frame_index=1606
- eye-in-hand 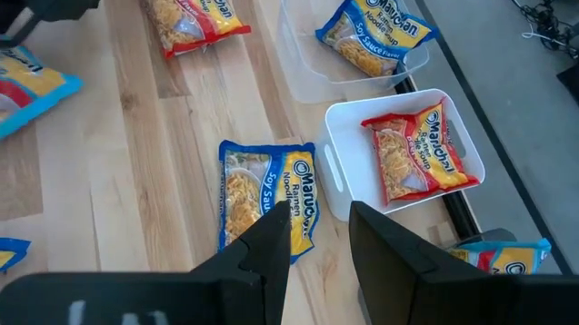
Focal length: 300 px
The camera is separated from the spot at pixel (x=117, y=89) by 14 inches.
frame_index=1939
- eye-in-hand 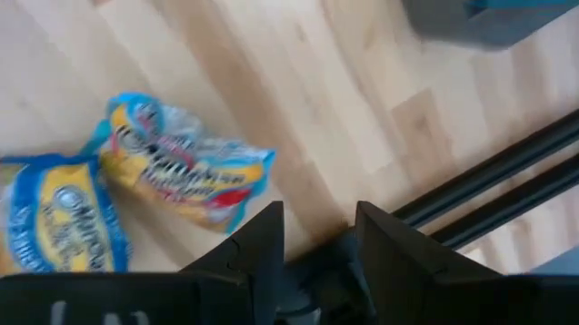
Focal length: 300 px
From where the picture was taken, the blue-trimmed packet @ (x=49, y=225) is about 9 inches away.
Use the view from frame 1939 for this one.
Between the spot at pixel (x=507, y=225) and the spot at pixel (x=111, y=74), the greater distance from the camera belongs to the spot at pixel (x=507, y=225).
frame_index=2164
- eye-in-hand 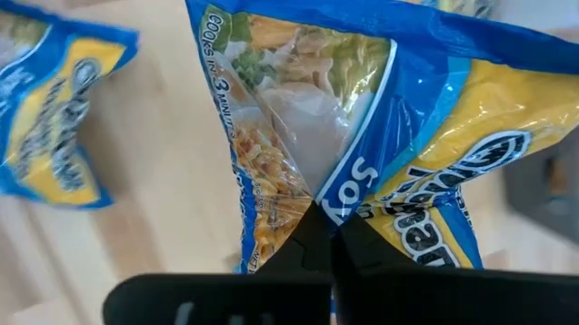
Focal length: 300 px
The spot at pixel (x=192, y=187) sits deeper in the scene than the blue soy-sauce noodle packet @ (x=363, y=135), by 7 inches.
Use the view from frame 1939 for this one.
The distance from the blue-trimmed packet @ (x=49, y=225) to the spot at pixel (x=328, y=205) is 9 inches.
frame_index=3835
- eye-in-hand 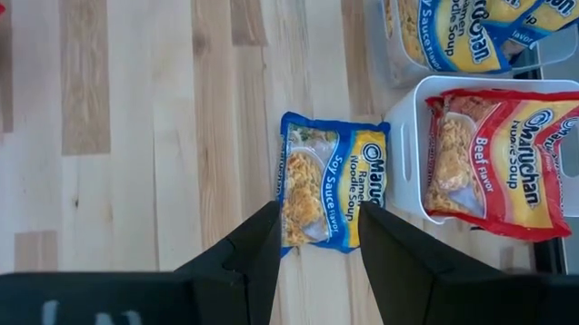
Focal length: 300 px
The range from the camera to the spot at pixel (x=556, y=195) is 10 inches.
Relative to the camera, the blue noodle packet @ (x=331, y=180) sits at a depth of 12 inches.
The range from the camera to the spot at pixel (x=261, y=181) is 13 inches.
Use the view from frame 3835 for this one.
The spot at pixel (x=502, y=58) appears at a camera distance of 11 inches.
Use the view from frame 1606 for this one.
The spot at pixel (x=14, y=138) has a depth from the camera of 12 inches.
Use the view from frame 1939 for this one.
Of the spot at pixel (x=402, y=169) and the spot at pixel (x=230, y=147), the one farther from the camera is the spot at pixel (x=402, y=169).
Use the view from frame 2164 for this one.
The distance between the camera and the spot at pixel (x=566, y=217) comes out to 10 inches.
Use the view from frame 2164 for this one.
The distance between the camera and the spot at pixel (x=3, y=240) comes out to 9 inches.
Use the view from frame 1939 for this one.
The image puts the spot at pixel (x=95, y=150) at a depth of 9 inches.
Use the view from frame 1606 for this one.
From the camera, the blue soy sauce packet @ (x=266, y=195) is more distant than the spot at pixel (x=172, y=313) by 12 inches.
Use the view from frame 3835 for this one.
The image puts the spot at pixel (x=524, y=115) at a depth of 10 inches.
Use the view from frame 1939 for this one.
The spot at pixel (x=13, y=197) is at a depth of 8 inches.
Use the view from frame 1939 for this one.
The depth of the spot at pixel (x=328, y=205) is 12 inches.
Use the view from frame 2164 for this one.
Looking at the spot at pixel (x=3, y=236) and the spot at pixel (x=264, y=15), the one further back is the spot at pixel (x=3, y=236).
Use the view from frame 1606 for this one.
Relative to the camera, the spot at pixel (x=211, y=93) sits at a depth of 16 inches.
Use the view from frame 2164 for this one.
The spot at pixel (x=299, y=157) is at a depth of 4 inches.
